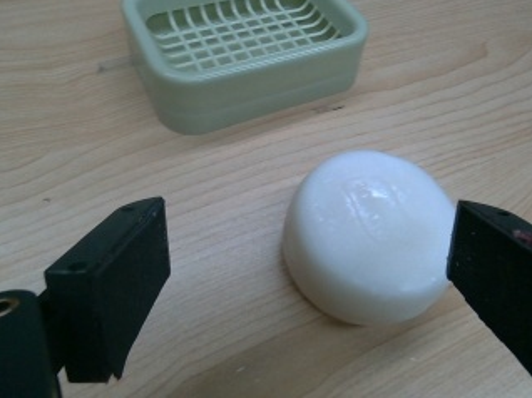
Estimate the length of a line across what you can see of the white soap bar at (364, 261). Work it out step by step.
True span ≈ 6.6 cm
Edge pixels: (360, 323), (373, 151)
Span in pixels = sqrt((373 - 360)^2 + (323 - 151)^2) = 172 px
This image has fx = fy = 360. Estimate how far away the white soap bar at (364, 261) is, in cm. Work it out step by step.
Depth = focal length * true span / span in pixels = 360 * 6.6 / 172 = 13.8 cm
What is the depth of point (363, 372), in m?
0.135
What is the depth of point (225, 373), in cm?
13.0
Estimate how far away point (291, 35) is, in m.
0.219
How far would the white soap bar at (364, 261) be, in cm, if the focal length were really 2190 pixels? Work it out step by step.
Depth = focal length * true span / span in pixels = 2190 * 6.6 / 172 = 84.0 cm
